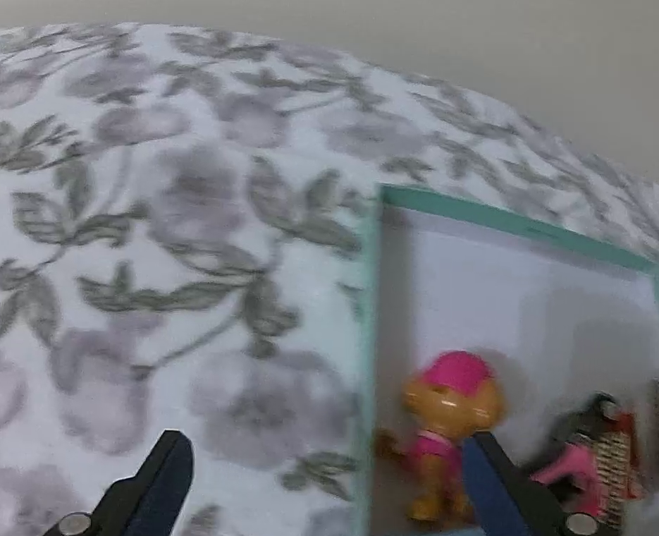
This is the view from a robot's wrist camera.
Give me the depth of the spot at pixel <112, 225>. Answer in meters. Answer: About 0.221 m.
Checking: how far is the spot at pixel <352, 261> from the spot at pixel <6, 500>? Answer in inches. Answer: Close to 8.6 in.
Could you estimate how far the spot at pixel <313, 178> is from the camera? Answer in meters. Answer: The camera is 0.262 m from the spot at pixel <313, 178>.
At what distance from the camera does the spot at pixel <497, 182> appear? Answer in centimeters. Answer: Close to 30.0 cm.
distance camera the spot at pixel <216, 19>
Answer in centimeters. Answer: The camera is 35.3 cm from the spot at pixel <216, 19>.
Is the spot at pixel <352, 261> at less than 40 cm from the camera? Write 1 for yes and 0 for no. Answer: 1
